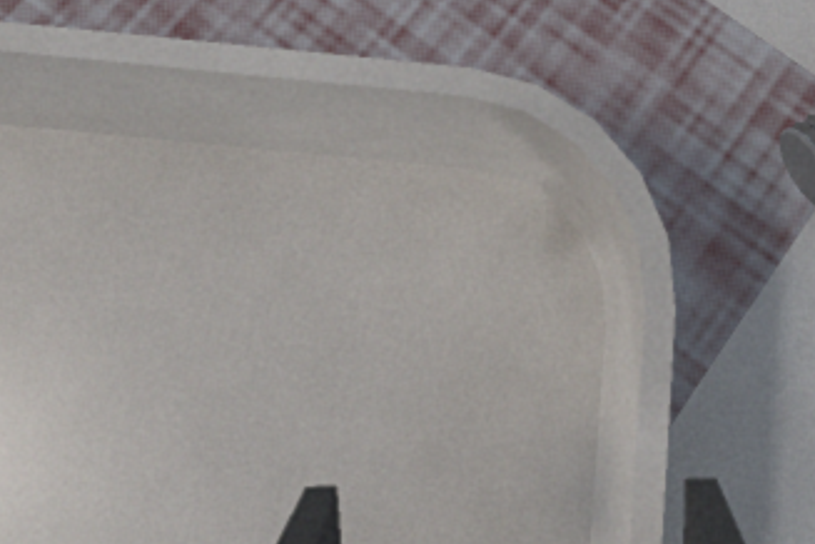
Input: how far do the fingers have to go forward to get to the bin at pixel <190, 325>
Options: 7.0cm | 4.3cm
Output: 7.0cm
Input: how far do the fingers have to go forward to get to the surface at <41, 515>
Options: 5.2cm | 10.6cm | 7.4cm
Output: 5.2cm
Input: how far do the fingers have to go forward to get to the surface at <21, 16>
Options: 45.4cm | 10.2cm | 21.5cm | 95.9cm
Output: 10.2cm
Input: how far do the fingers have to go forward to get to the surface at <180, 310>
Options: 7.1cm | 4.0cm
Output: 7.1cm
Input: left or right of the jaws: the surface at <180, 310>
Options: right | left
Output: left
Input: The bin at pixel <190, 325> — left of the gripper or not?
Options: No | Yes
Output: Yes
